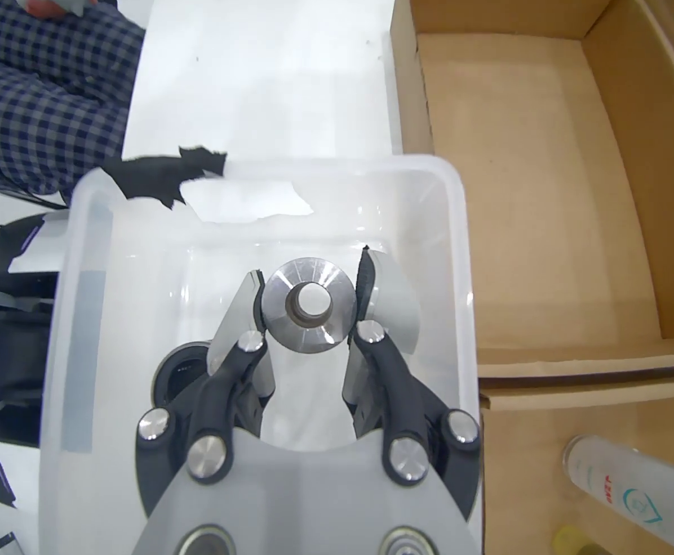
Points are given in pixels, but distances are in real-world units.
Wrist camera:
Going straight from the point at (324, 286) to the point at (465, 267) covers 0.063 metres.
The depth of the point at (243, 25) is 0.263 metres.
The range from the camera to the point at (465, 267) is 0.121 metres.
Along the camera's viewing axis, the point at (324, 286) is 0.113 metres out.
In camera coordinates, the point at (443, 449) has a depth of 0.068 metres.
The point at (190, 0) and the point at (443, 449) are 0.460 metres apart.
Of the point at (190, 0) and the point at (527, 206), the one with the larger depth is the point at (190, 0).
In this image, the depth of the point at (548, 59) is roughly 0.249 metres.
